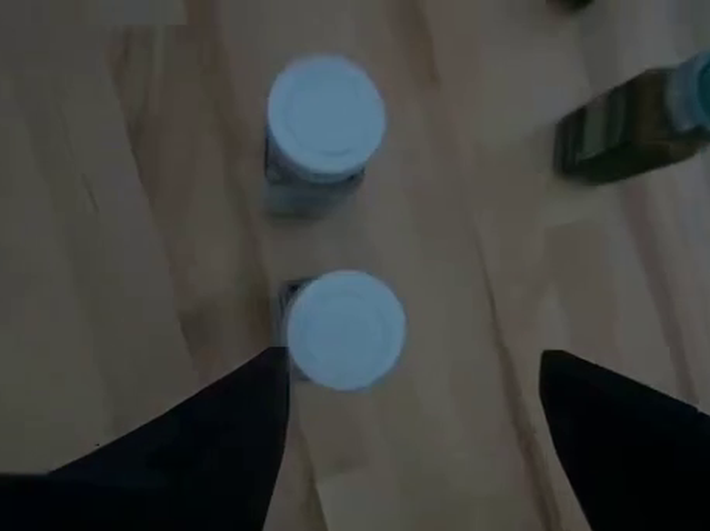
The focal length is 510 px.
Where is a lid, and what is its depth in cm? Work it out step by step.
Location: (346, 319)
Opposite edges: (287, 330), (405, 330)
Apparent size = 405 - 287 = 118 px
Physical size ≈ 4.4 cm
Depth = focal length · physical size / apparent size = 510 · 4.4 / 118 = 19.0 cm
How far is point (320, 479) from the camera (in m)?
0.289
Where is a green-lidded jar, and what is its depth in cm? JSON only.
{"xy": [679, 107], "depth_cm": 24.4}
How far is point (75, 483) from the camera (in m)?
0.040
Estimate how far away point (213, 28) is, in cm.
28.1
